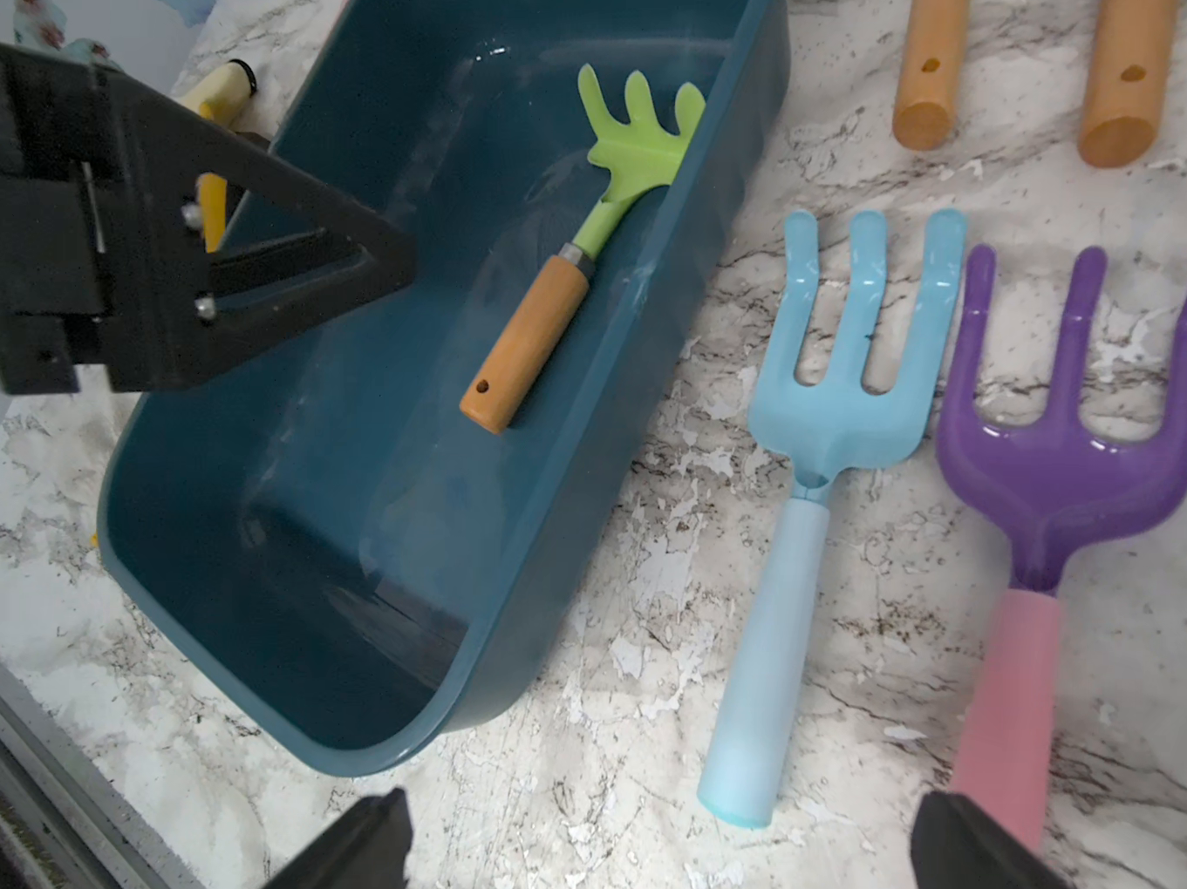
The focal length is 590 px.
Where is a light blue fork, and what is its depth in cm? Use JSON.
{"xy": [782, 570], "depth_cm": 20.1}
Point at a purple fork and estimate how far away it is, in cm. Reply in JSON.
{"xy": [1061, 472], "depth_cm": 18.6}
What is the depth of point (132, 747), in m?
0.34
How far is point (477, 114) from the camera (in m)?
0.34
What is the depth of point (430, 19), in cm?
31.6
